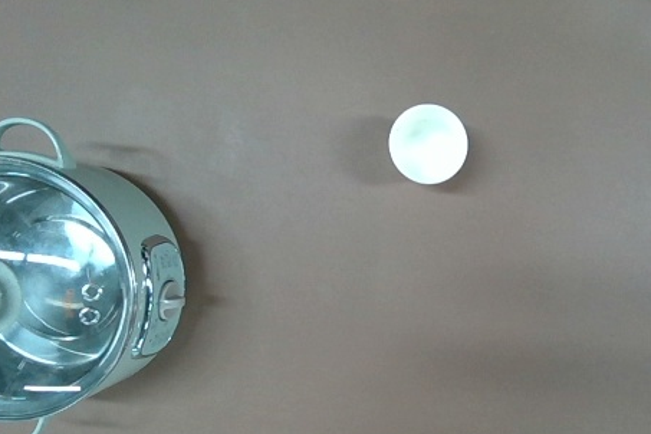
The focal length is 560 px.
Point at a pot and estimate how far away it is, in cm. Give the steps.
Location: (61, 269)
Opposite edges: (61, 140), (61, 410)
Apparent size = 410 - 140 = 270 px
Physical size: about 24.8 cm
Distance from the camera = focal length * physical size / apparent size = 560 * 24.8 / 270 = 51.4 cm
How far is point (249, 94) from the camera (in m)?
0.619
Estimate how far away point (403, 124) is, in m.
0.556
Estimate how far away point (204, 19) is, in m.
0.610
